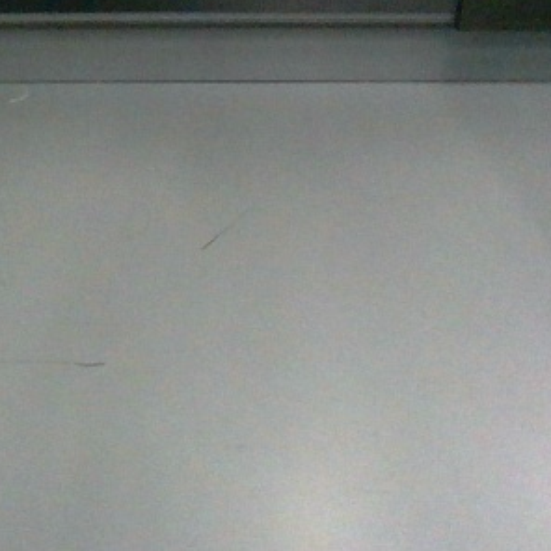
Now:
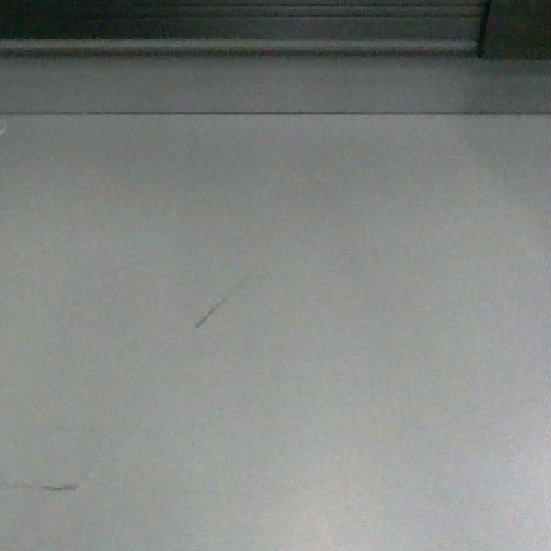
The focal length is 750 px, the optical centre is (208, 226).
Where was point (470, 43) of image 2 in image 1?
[448, 16]
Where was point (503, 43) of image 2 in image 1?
[478, 16]
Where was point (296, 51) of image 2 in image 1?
[292, 23]
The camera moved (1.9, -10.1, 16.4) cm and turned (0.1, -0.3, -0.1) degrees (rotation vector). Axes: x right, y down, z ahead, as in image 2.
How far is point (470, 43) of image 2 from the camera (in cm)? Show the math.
Same point in image 1: (448, 16)
Lens distortion: small
Corrected for the turn = (448, 16) rotated by (-0.1, 0.3, 0.1) degrees = (453, 17)
Shift in y = 17 - 43 = -26 px
Pixels from centre = 17 - 226 = -209 px
Depth = (focal length * move down - pixels from centre * move ahead) / shift = (750 * (-10.1) - (-209) * 16.4) / (-26) = (-7575 - (-3427.6)) / (-26) = -4147.4 / (-26) = 159.5 cm
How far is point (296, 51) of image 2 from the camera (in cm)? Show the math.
Same point in image 1: (292, 23)
Lens distortion: small
Corrected for the turn = (292, 23) rotated by (-0.1, 0.3, 0.1) degrees = (296, 24)
Shift in y = 24 - 51 = -27 px
Pixels from centre = 24 - 226 = -202 px
Depth = (focal length * move down - pixels from centre * move ahead) / shift = (750 * (-10.1) - (-202) * 16.4) / (-27) = (-7575 - (-3312.8)) / (-27) = -4262.2 / (-27) = 157.9 cm
